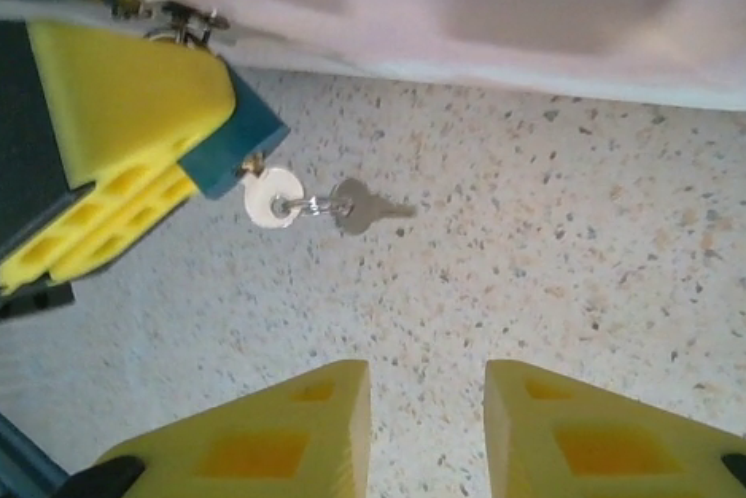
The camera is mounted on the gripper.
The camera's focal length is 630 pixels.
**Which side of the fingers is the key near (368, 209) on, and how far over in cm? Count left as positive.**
2.0

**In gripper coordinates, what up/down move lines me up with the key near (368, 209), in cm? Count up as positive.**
-4.8

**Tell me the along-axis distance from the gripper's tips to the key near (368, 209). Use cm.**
13.3

